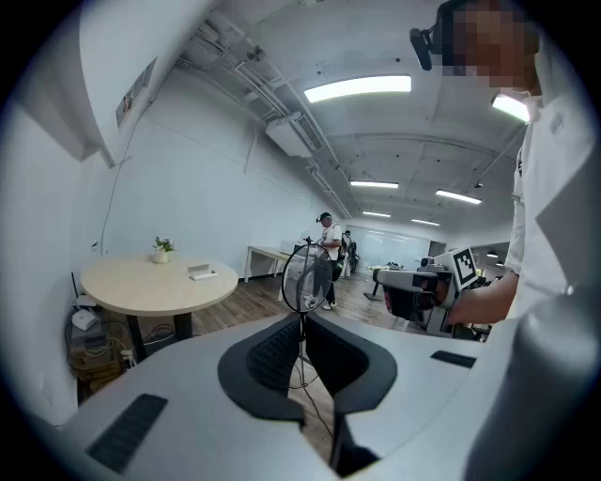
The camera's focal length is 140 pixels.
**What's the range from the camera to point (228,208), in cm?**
The camera is 220.8 cm from point (228,208).

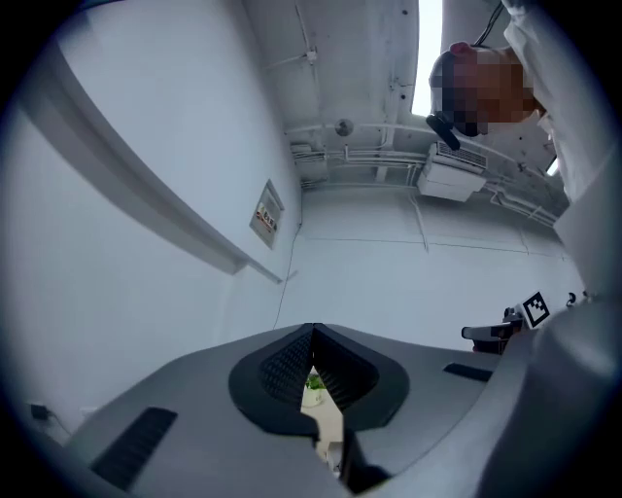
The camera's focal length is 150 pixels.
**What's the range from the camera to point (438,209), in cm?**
The camera is 187.3 cm from point (438,209).

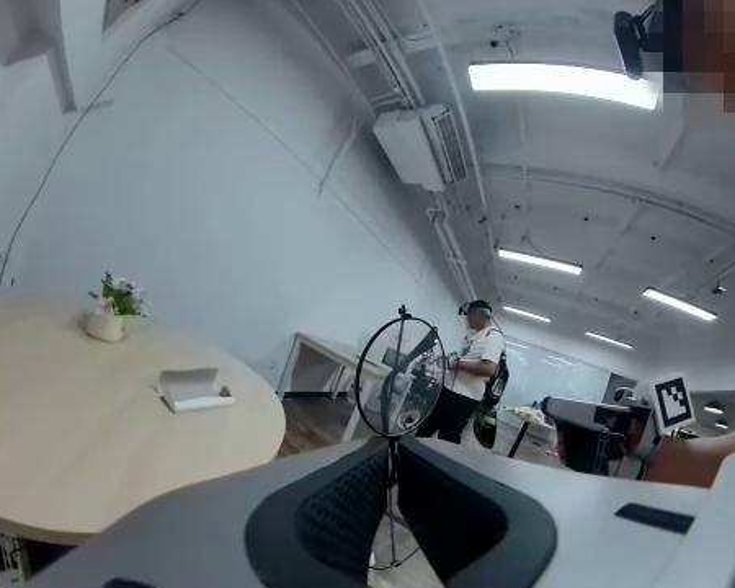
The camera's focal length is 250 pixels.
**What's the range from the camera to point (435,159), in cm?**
The camera is 242.1 cm from point (435,159).

